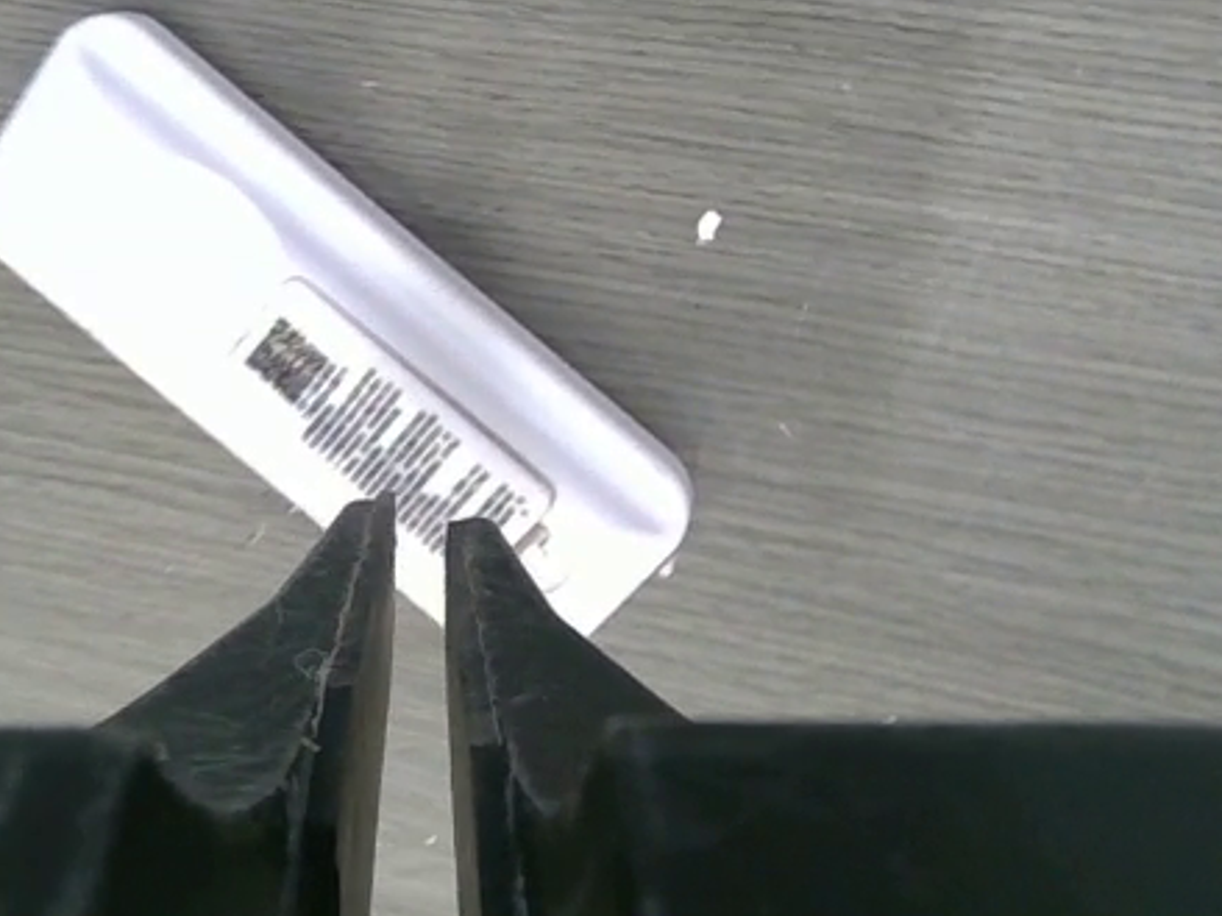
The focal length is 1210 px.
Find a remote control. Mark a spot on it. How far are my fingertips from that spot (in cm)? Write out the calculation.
Where the fingertips would meet: pixel (413, 541), depth ≈ 14.9 cm
Remote control: pixel (185, 221), depth ≈ 19.5 cm
Forward = object depth - fingertip depth = 19.5 - 14.9 = 4.6 cm
Right of the fingertips ≈ -3.8 cm
Down from the fingertips ≈ -4.7 cm
Total distance = √(forward² + right² + down²) = √(4.6² + (-3.8)² + (-4.7)²) = 7.6 cm
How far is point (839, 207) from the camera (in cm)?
19.4
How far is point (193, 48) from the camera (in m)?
0.21
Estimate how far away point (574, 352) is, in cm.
21.0
